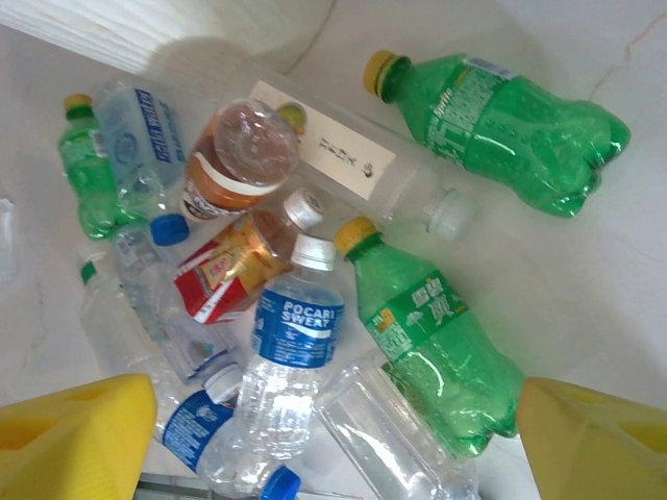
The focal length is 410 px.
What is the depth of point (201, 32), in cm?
26.9
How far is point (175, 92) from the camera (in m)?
0.406
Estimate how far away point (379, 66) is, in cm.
27.1
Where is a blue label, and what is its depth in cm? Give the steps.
Pixel: (295, 330)
Edge pixels: (256, 323), (335, 340)
Apparent span = √((335 - 256)² + (340 - 323)²) = 81 px
Actual span ≈ 5.7 cm
Distance from the camera = focal length × actual span / apparent span = 410 × 5.7 / 81 = 28.9 cm
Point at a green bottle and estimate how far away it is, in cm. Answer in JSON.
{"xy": [480, 115], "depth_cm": 22.4}
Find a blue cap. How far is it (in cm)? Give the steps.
Pixel: (170, 229)
Edge pixels: (152, 234), (186, 224)
Apparent span = √((186 - 152)² + (234 - 224)²) = 35 px
Actual span ≈ 3.1 cm
Distance from the camera = focal length × actual span / apparent span = 410 × 3.1 / 35 = 36.3 cm
